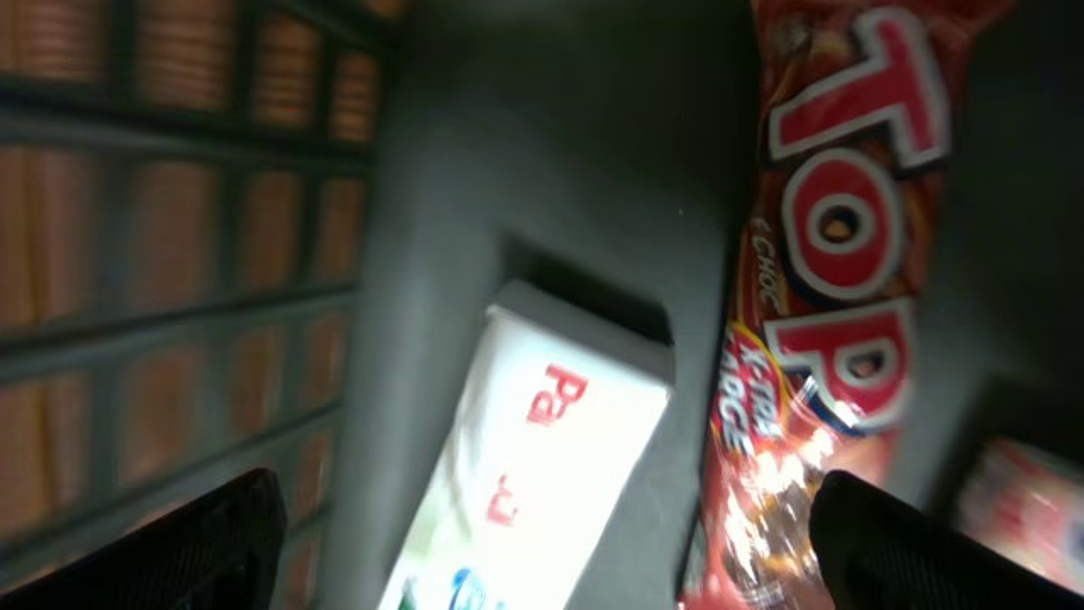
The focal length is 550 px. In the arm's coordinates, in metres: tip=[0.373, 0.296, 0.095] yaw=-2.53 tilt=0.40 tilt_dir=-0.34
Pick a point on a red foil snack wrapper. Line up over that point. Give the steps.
Red foil snack wrapper: at (830, 255)
Where the gripper would land: (587, 409)
Offset right in the picture ≈ 0.056 m
Offset up in the picture ≈ 0.041 m
Picture right, in the arm's axes = (cos(yaw), sin(yaw)) = (cos(-2.53), sin(-2.53)) = (-0.819, -0.574)
Picture up, in the arm's axes = (-sin(yaw), cos(yaw)) = (0.574, -0.819)
Move = offset right × picture right + offset up × picture up = 0.056 × (-0.819, -0.574) + 0.041 × (0.574, -0.819) = (-0.022, -0.066) m
Goal = tip + move = (0.373, 0.296) + (-0.022, -0.066) = (0.351, 0.230) m
Distance to move = √((-0.022)² + (-0.066)²) = 0.070 m
Lined up to begin with (within 0.02 m)? 0.070 ≥ 0.02, so no
